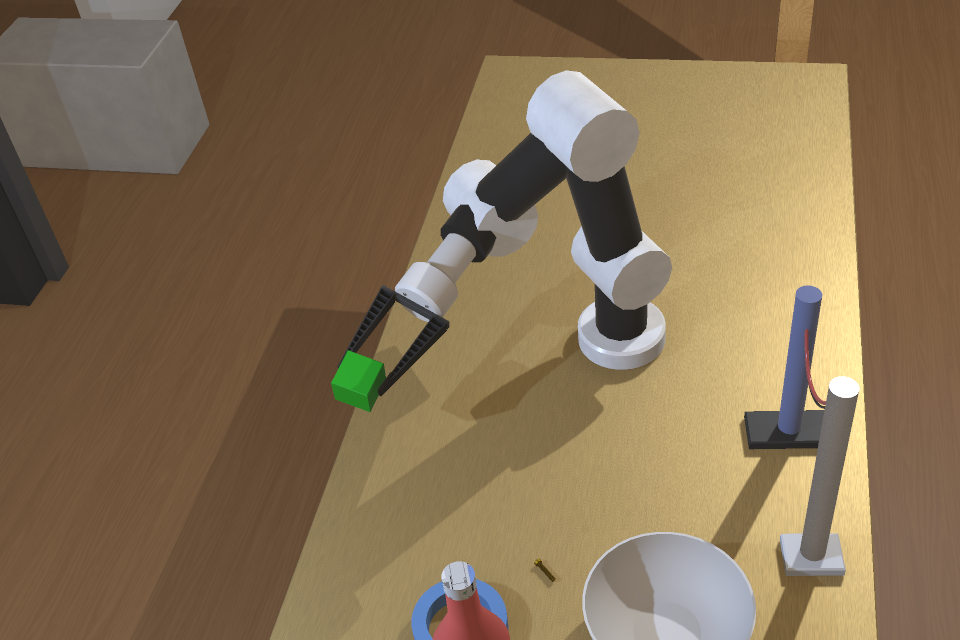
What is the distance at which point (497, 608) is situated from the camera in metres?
1.292

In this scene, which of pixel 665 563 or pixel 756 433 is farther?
pixel 756 433

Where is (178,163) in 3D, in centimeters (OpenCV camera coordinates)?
(-83.1, -43.2, 310.1)

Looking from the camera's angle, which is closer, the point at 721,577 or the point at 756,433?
the point at 721,577

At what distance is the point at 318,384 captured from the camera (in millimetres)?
2475

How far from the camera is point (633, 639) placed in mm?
1270

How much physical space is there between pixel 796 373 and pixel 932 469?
0.950 metres

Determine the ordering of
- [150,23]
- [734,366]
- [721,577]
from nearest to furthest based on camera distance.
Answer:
[721,577], [734,366], [150,23]

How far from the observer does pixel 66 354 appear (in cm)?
262.1

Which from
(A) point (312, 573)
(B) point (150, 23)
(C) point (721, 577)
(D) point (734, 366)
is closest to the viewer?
(C) point (721, 577)

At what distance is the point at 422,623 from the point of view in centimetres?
128.7

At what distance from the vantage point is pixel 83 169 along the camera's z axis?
124.49 inches

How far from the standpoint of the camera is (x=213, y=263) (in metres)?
2.813

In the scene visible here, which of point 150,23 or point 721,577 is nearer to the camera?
point 721,577

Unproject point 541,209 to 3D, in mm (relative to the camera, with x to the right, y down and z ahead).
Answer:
(101, -182, 1853)

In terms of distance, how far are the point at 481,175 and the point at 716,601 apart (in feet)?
2.064

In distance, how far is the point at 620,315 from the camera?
5.035 feet

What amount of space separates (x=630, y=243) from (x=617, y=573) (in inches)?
16.52

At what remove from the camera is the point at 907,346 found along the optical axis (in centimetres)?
239.2

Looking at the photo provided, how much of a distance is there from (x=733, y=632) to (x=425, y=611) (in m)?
0.348

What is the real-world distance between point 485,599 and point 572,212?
74.8 cm

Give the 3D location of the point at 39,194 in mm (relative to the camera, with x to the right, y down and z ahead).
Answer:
(-1215, -346, 3101)

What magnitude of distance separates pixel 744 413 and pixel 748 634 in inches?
14.25
